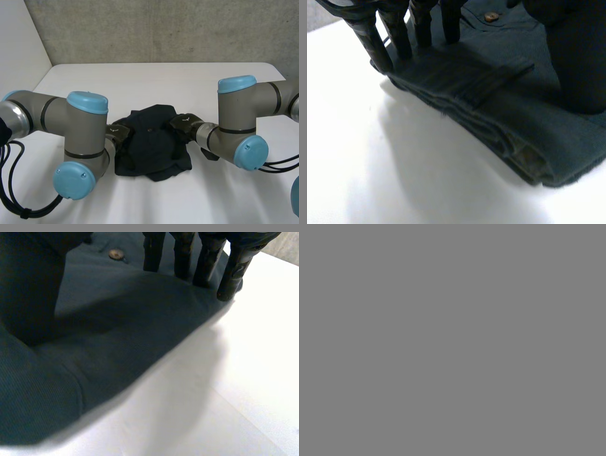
Compared with the spot at (287, 240), is the spot at (298, 330) farther from the camera? Format: JSON
=> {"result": false}
how far between the spot at (284, 259) and the spot at (257, 301)
(Unit: millimeters) Format: JSON
=> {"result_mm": 277}
Now determine: the spot at (257, 301) or the spot at (281, 278), which is farther from the camera? Format: JSON
=> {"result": "spot at (281, 278)"}
distance from camera to the spot at (284, 259), in millimeters? Format: JSON
=> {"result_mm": 503}
How far from the camera would you say the spot at (275, 274) is, in millimeters? Format: JSON
=> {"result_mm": 433}
Estimate the distance between the camera and the spot at (291, 304). (Unit: millimeters) Format: JSON
=> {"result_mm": 349}
